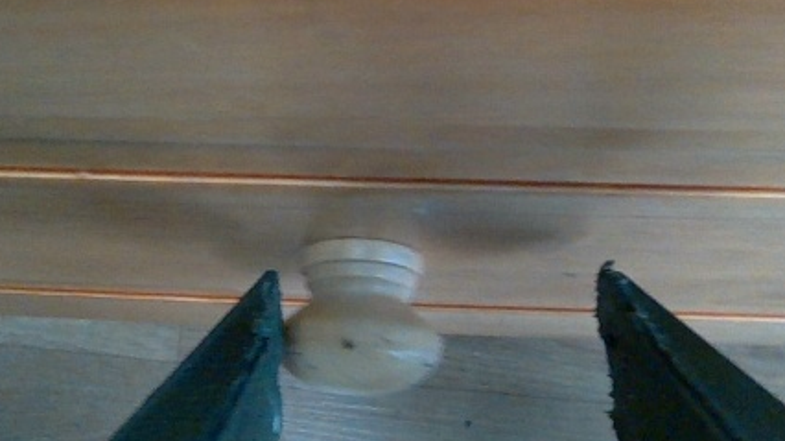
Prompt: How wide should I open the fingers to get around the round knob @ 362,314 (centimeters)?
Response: Probably around 1.7 cm.

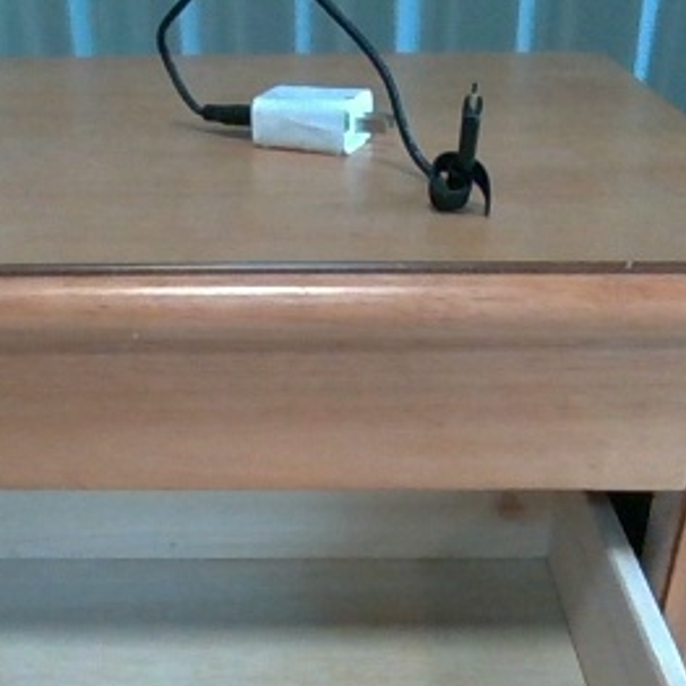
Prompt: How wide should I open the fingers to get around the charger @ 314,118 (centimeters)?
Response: Probably around 3.0 cm.

